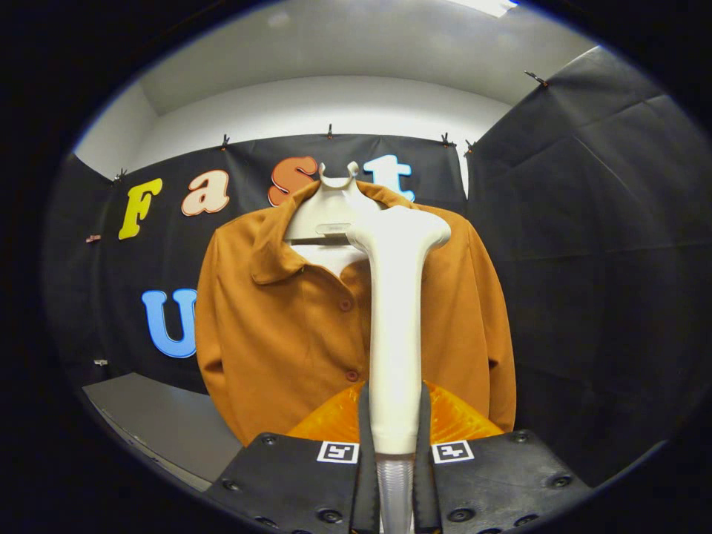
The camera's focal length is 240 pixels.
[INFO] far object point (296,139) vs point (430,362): point (296,139)
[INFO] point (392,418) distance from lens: 3.6 inches
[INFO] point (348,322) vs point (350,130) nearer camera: point (348,322)
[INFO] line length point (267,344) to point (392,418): 9.0 inches
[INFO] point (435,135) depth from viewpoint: 41.8 inches
